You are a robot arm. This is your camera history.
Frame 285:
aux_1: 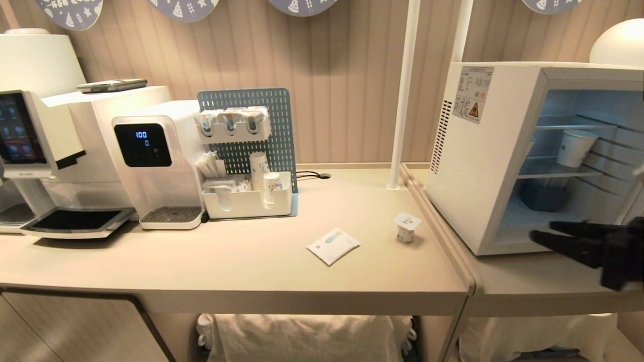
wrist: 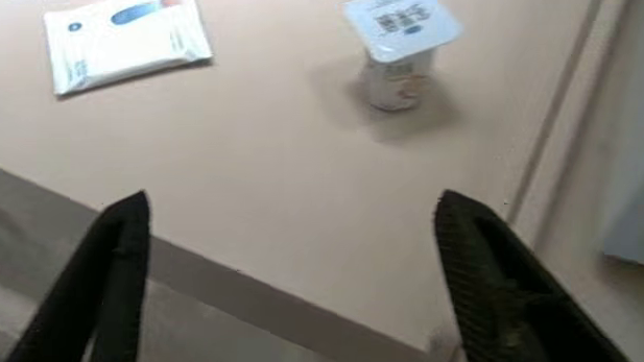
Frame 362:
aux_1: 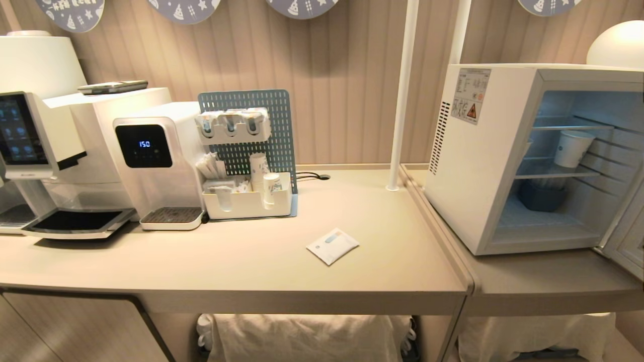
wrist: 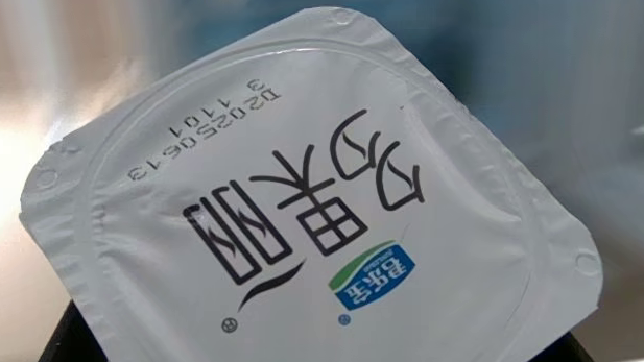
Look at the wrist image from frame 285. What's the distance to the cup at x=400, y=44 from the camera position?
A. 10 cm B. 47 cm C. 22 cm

B

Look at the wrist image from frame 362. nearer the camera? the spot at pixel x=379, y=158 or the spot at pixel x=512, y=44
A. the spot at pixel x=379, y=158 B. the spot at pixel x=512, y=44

A

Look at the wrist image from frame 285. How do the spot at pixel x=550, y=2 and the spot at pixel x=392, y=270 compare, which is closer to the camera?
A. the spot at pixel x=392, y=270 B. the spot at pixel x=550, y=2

A

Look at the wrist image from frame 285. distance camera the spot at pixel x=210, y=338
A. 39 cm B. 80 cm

B

